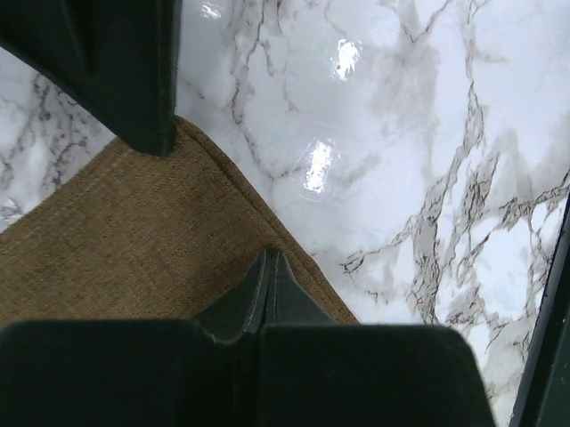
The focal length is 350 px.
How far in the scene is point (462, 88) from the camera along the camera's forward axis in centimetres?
18.3

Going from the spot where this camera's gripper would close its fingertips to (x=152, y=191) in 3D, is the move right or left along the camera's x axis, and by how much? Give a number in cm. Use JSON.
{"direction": "left", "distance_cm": 5.0}

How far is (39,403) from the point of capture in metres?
0.030

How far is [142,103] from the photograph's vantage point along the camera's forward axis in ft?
0.357

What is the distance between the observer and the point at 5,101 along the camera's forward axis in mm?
137

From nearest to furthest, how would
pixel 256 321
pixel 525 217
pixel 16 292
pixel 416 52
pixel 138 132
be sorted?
1. pixel 256 321
2. pixel 138 132
3. pixel 16 292
4. pixel 416 52
5. pixel 525 217

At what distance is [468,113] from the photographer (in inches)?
7.27

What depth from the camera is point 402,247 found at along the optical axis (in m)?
0.181

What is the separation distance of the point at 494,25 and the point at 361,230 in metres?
0.133

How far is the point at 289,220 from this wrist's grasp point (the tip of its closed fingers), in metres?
0.026

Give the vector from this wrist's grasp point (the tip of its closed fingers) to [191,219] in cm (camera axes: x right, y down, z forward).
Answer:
(-3.5, -1.8, 0.2)

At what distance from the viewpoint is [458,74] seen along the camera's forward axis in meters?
0.182

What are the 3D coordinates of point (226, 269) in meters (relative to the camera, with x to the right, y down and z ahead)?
(-0.027, 0.023, 0.156)

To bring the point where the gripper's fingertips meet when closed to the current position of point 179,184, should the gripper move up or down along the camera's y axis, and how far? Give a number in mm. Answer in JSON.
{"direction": "up", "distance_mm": 33}

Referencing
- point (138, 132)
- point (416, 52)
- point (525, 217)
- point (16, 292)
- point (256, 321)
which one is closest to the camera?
point (256, 321)

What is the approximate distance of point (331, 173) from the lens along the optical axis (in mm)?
170

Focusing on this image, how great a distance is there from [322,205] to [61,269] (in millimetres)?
117

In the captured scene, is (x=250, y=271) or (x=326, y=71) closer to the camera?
(x=250, y=271)

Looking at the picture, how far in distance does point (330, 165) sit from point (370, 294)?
0.069m

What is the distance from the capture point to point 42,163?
141 mm

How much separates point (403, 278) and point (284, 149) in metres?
0.091

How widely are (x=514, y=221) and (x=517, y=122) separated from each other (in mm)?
56

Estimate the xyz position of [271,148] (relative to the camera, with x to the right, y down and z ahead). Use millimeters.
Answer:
(-8, -32, 162)

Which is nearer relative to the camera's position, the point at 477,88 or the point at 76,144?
the point at 76,144

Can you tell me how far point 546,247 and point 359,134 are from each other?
5.28 inches

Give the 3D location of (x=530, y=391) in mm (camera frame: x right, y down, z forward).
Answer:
(147, 105, 209)
